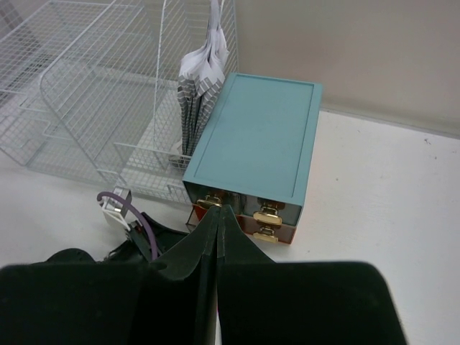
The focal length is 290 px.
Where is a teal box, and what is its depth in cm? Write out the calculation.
Location: (254, 150)
Edges: (202, 133), (311, 156)
Apparent size = √((311 − 202)² + (156 − 133)²) = 111 px
Physical size ≈ 16.0 cm
Distance from the camera = focal length × physical size ÷ apparent size = 290 × 16.0 ÷ 111 = 41.8 cm
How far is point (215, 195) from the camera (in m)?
0.39
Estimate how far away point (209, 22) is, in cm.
40.6
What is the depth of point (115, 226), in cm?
43.2
